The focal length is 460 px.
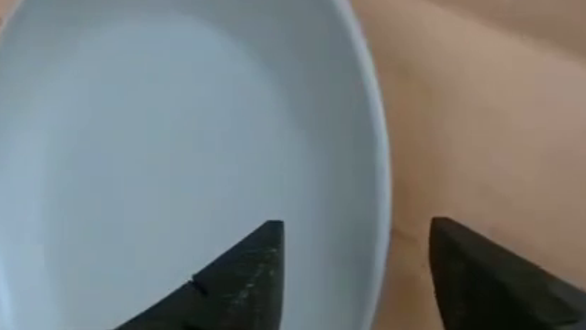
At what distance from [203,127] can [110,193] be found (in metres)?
0.06

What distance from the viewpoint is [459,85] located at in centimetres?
12.7

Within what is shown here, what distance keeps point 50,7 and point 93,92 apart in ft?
0.13

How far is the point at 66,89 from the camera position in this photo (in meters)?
0.21

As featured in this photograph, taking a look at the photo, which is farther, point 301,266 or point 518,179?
point 301,266

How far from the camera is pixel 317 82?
13.4 centimetres

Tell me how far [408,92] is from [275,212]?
0.06m

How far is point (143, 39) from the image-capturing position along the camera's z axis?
0.602 ft

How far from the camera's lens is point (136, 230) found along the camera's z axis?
0.596 ft

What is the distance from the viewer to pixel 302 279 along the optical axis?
13.8 cm

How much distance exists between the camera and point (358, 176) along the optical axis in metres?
0.13

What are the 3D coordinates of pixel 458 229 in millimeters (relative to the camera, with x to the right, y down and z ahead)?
(35, 14, 97)

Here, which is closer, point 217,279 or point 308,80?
point 217,279

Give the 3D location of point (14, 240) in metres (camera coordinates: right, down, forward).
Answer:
(-0.130, 0.035, 0.223)

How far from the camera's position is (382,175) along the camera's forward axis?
12.9 cm

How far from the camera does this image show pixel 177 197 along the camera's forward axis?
17.0cm

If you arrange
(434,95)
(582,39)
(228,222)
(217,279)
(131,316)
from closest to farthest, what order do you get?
(217,279)
(582,39)
(434,95)
(228,222)
(131,316)

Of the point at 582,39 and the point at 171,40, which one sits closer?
the point at 582,39

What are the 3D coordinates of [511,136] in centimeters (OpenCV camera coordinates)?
(5.7, -0.7, 11.9)

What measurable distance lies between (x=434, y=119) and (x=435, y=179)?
0.02 metres

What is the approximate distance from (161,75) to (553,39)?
13.1 cm

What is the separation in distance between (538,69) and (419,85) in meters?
0.03

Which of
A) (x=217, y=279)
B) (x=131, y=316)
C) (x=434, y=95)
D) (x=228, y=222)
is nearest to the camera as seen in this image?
(x=217, y=279)
